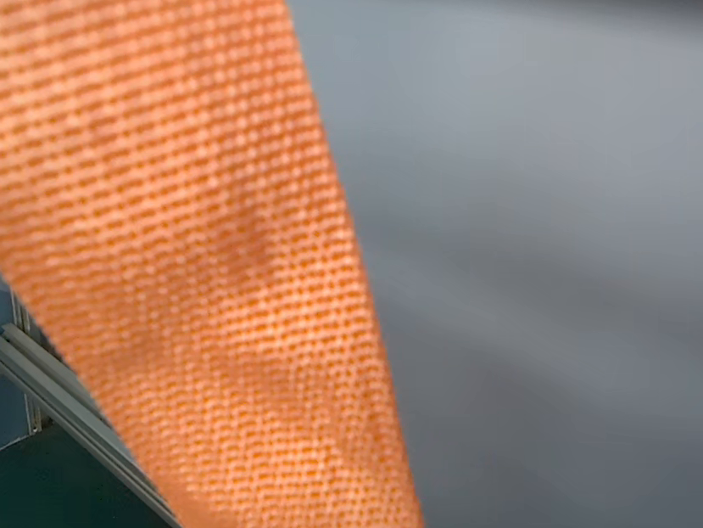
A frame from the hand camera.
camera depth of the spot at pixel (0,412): 0.595m
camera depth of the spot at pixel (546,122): 0.276m
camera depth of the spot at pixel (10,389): 0.599m
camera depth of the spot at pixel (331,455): 0.080m
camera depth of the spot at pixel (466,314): 0.323m
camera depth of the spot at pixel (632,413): 0.278m
